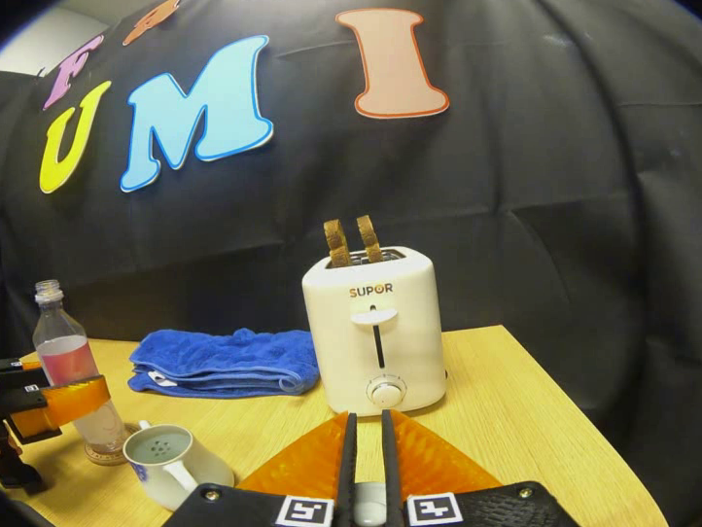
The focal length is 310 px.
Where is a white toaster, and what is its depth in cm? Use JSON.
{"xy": [374, 314], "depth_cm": 25.2}
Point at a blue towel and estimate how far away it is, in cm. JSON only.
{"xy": [249, 363], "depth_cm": 36.7}
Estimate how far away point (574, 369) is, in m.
0.46
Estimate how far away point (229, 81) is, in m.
0.41
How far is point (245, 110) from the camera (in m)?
0.42
